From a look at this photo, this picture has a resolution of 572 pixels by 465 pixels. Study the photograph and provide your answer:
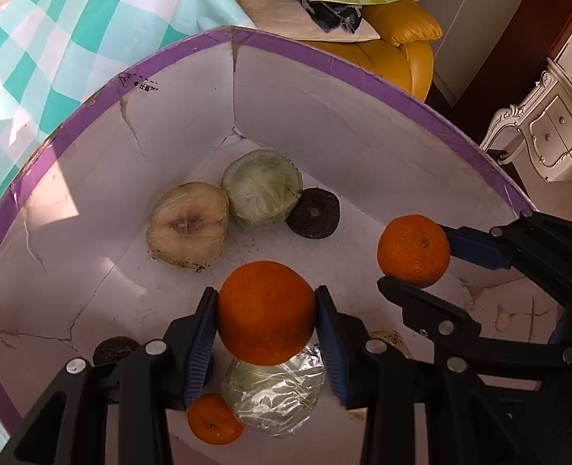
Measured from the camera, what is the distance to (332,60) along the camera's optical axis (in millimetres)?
142

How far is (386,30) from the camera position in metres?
0.676

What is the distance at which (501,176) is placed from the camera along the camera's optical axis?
0.438ft

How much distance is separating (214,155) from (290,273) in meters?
0.159

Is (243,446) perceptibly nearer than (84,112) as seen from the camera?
No

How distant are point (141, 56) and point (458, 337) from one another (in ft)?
0.956

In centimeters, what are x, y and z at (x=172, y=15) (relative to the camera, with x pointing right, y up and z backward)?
(-8.7, 17.3, -15.7)

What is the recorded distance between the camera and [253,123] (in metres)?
0.221

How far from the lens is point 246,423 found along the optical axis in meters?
0.133

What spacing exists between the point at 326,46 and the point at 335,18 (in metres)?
0.097

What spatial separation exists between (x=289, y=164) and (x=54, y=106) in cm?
25.9

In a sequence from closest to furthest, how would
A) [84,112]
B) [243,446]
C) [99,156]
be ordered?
[84,112]
[99,156]
[243,446]

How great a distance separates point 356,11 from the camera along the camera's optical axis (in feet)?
2.147

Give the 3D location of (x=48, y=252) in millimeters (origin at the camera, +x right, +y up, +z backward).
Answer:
(-139, -13, -119)

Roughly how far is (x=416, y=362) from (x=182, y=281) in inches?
6.53

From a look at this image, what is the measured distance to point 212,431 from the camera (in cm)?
13.3

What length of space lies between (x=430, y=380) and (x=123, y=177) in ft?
0.641

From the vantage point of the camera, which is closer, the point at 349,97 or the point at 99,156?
the point at 99,156

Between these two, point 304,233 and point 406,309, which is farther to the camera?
point 304,233

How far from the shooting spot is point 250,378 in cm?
14.0

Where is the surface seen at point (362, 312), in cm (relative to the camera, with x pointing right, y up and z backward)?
(6.1, -6.3, -20.7)

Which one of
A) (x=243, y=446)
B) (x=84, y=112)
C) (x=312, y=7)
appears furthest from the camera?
(x=312, y=7)

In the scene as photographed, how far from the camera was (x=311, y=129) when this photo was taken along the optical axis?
198 mm
